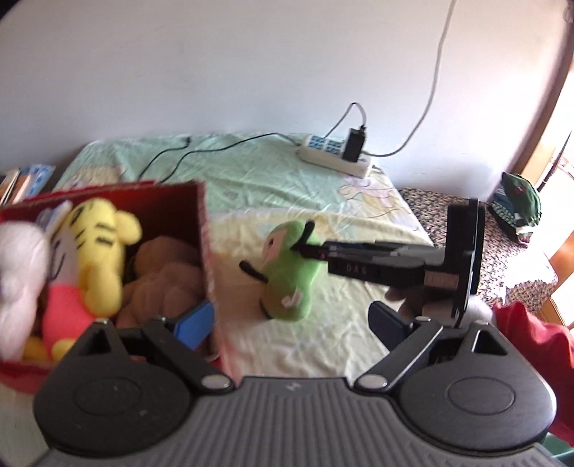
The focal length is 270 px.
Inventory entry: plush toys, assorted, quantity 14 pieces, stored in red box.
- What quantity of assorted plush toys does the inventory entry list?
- 14 pieces
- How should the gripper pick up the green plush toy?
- Close the fingers gently around its soft body and lift it clear of the box's edge.
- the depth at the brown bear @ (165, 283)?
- 19.5 centimetres.
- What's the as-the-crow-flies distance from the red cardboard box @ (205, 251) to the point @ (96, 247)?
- 9.2 centimetres.
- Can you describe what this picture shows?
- A black gripper is by a green plush toy on a cloth-covered table, next to a red box full of stuffed toys, with a white power strip behind.
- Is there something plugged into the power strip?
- Yes, a black plug.
